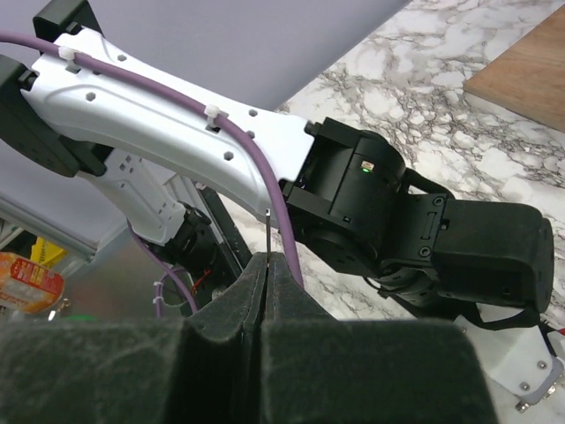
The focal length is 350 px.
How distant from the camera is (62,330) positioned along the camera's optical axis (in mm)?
34

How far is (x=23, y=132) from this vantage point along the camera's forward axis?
241mm

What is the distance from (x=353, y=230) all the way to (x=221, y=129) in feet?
0.323

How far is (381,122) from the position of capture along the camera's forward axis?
0.615 meters

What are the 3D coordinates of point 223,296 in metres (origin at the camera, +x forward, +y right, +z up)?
(0.095, -0.017, -0.023)

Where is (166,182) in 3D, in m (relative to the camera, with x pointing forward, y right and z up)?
(0.830, -0.284, 0.076)

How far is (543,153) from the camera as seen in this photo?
1.476ft

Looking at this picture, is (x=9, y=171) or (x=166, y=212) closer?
(x=166, y=212)

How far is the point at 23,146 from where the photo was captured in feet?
0.891

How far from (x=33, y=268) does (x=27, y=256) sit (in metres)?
1.603

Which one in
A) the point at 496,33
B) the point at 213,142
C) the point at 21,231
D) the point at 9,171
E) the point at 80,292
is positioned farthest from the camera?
the point at 21,231

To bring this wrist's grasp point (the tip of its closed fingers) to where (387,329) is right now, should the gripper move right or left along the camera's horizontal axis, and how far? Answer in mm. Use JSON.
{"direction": "right", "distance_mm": 16}

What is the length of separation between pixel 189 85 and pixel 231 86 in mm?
579

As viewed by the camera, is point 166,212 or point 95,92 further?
point 166,212

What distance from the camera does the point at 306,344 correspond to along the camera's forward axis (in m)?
0.032

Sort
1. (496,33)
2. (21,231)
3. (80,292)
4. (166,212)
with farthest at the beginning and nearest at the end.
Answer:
(21,231), (80,292), (496,33), (166,212)

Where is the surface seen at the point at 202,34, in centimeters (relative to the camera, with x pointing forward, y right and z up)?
(67.3, -16.1, 35.0)

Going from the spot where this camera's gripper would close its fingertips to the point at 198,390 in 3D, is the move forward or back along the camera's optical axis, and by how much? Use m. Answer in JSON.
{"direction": "back", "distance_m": 0.108}

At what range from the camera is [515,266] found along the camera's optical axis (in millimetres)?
184

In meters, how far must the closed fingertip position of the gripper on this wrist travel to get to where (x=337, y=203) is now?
0.066

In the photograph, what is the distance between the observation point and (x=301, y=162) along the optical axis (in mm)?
205

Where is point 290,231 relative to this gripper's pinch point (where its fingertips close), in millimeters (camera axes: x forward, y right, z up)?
(41, 9, 10)

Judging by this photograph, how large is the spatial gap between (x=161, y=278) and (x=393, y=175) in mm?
541

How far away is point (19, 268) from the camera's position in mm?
696

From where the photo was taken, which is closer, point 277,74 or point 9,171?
point 9,171

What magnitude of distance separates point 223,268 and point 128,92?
0.412 meters

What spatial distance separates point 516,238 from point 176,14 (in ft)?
2.207
